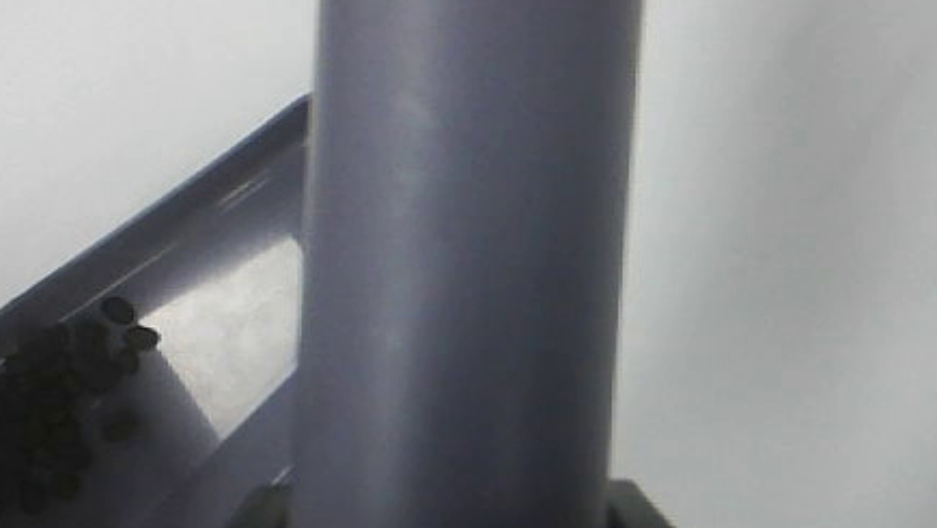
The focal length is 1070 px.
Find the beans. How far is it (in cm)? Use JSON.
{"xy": [37, 429], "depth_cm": 36.4}
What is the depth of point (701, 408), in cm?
32.5
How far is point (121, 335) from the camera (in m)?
0.368
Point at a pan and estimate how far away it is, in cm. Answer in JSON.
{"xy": [199, 235], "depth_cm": 37.1}
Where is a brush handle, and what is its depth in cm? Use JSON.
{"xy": [468, 235], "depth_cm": 9.4}
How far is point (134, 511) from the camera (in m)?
0.352
